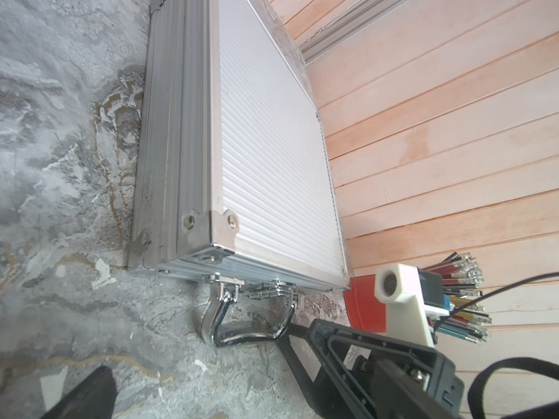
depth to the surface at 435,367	18.4 cm
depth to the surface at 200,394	15.2 cm
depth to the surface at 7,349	8.2 cm
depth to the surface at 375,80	64.9 cm
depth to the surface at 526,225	52.4 cm
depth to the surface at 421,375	18.3 cm
